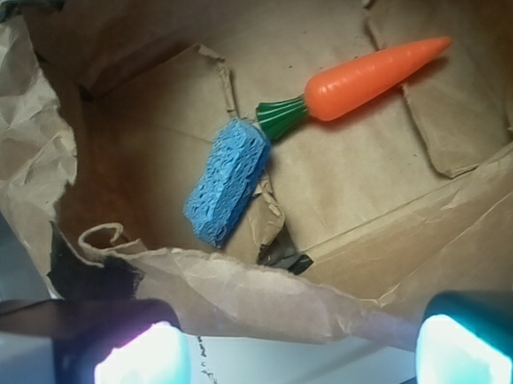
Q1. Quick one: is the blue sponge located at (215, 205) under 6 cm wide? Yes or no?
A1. Yes.

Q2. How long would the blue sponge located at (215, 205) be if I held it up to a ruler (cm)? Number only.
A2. 6.9

